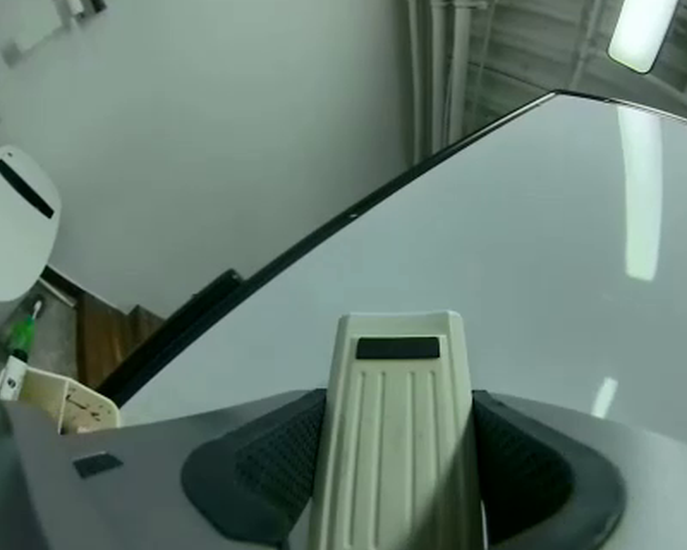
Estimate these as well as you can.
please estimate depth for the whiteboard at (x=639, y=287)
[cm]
9.0 centimeters

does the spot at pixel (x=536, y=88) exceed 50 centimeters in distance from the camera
yes

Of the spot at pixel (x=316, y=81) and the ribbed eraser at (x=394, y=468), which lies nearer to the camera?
the ribbed eraser at (x=394, y=468)

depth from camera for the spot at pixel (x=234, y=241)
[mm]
1813 millimeters

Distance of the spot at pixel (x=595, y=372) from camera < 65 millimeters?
no

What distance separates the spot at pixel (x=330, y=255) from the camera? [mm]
213 millimeters

